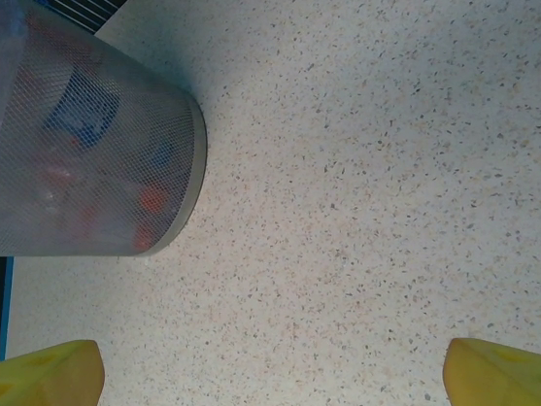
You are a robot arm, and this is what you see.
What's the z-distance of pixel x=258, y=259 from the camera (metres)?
roughly 0.335 metres
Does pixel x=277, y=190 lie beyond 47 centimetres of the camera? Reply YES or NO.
NO
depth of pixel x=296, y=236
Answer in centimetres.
roughly 31.4 centimetres
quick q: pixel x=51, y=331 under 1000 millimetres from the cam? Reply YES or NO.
YES
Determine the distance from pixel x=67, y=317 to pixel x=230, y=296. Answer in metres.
roughly 0.342 metres
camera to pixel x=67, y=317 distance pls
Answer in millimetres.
roughly 550 millimetres
